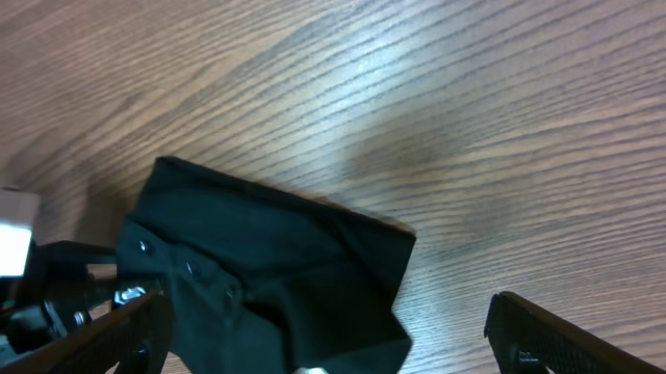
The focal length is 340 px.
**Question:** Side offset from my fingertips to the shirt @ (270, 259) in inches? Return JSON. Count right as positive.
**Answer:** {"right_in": -2.0}

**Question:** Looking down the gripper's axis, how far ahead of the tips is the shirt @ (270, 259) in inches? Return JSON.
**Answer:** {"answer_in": 6.3}

